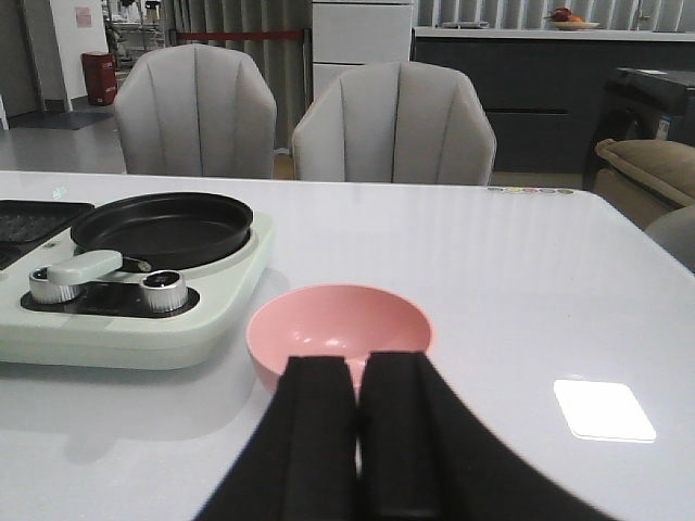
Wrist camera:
the spot at (546, 284) depth from viewpoint (cm) ... 57.4
viewer distance to the spot at (214, 414) (cm) ... 38.0
farther one between the spot at (654, 441) and the spot at (536, 383) ... spot at (536, 383)
dist the spot at (654, 441) to the spot at (77, 413) (cm) ... 39.8
depth to the spot at (430, 466) (cm) ... 8.1
